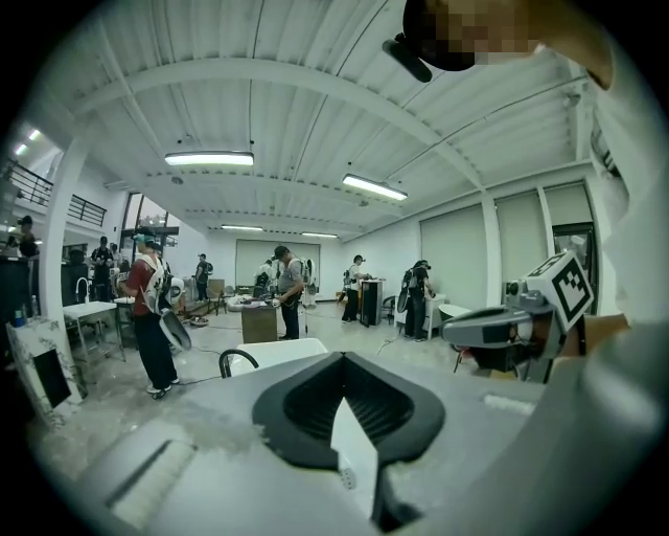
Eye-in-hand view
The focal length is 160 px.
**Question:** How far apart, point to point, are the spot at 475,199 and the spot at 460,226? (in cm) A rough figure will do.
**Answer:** Roughly 58 centimeters in a straight line.

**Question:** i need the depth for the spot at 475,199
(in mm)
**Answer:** I'd say 2102 millimeters.

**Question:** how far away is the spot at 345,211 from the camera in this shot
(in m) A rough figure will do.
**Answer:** 3.92 meters, roughly.

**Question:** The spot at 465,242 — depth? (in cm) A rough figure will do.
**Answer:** I'd say 244 centimeters.

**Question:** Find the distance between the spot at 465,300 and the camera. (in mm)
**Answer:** Its depth is about 2436 millimeters.

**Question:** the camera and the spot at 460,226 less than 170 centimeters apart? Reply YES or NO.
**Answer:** NO.

